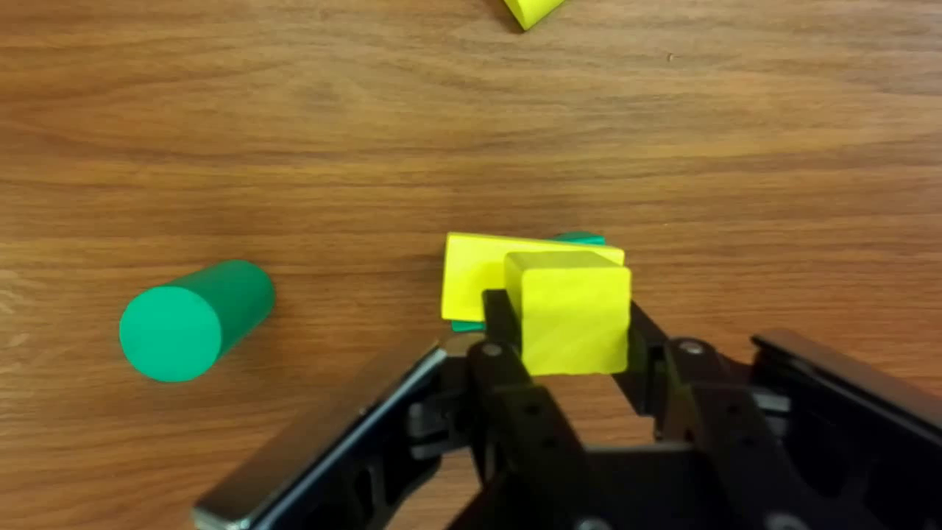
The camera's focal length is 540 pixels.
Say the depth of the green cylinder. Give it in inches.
7

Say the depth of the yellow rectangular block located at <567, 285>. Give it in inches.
6

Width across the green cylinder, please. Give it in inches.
1

